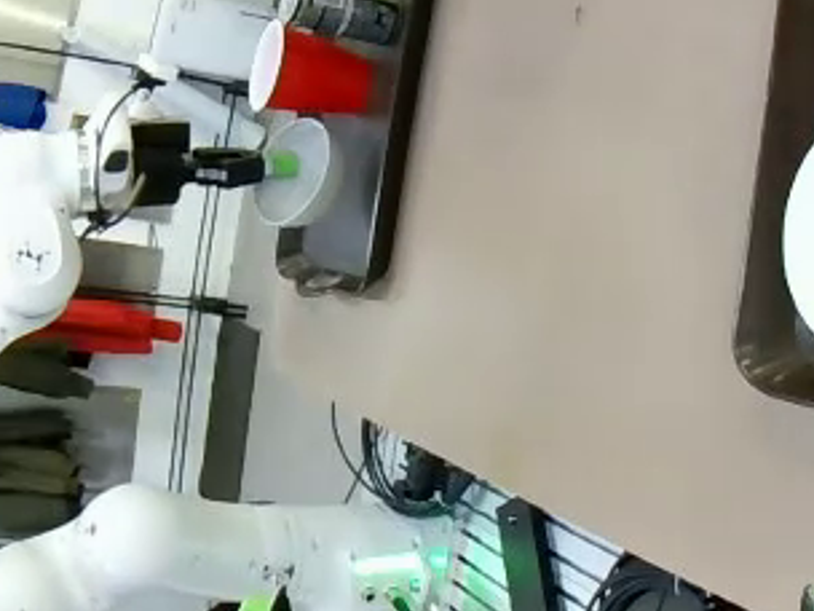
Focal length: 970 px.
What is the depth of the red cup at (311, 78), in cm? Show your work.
Actual size ≈ 8.1 cm
Opposite edges: (308, 114), (316, 37)
Apparent size = √((316 − 308)² + (114 − 37)²) = 77 px
Distance = focal length × actual size / apparent size = 970 × 8.1 / 77 = 102.0 cm
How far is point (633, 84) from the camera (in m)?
0.627
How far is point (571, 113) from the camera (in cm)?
68.7
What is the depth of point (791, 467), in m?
0.489
